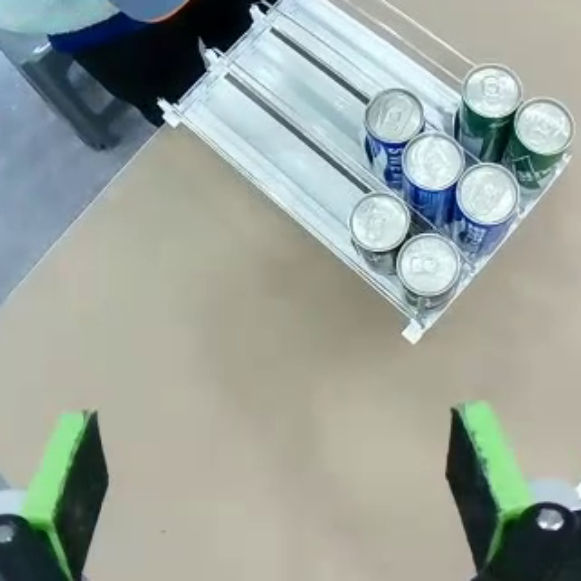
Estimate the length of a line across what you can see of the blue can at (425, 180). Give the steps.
Real size ≈ 4.5 cm
Opposite edges: (404, 180), (458, 180)
Apparent size = 458 - 404 = 54 px
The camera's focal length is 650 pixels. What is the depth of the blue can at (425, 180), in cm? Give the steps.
Depth = focal length · real size / apparent size = 650 · 4.5 / 54 = 54.2 cm
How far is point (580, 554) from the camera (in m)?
0.087
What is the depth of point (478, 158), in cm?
60.8
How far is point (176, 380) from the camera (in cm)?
66.3
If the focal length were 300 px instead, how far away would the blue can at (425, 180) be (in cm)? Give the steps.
Depth = focal length · real size / apparent size = 300 · 4.5 / 54 = 25.0 cm
